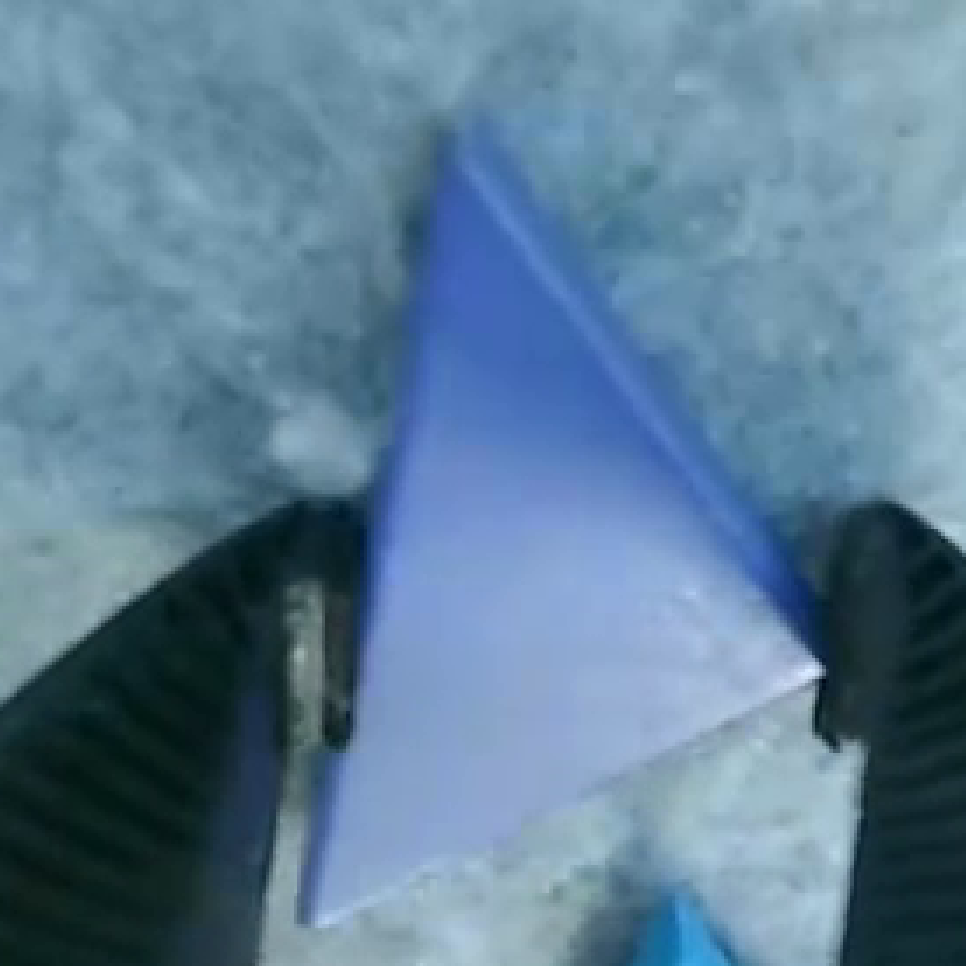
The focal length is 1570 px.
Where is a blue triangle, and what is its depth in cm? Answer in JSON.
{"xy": [540, 526], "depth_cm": 10.6}
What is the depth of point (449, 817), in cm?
11.6
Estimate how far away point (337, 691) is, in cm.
11.0
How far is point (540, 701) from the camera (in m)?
0.112
